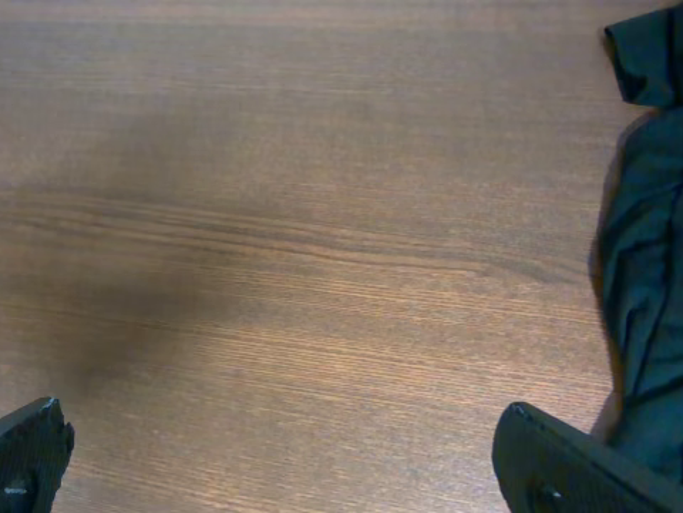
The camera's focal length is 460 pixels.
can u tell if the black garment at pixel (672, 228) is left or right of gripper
right

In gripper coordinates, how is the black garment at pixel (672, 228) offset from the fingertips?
right by 11.1 inches, down by 1.9 inches and forward by 9.4 inches

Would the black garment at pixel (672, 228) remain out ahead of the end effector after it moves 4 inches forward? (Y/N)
Y

